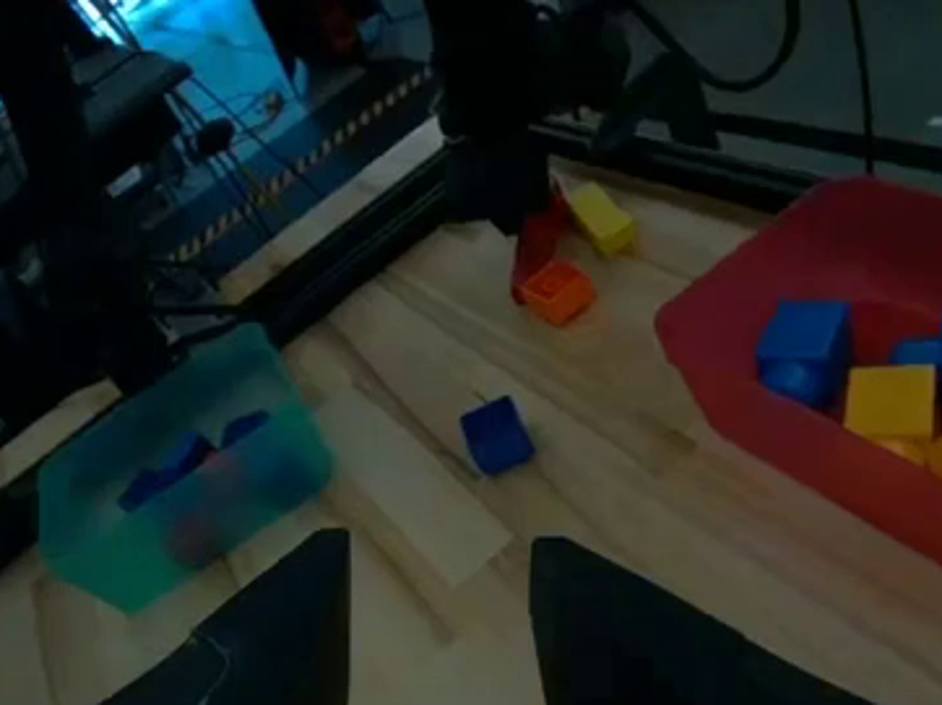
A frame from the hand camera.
Compared with the jaws, the red bin seen at column 873, row 243 is further to the right in the image.
Compared with the jaws, the orange cube seen at column 560, row 287 is further to the right in the image.
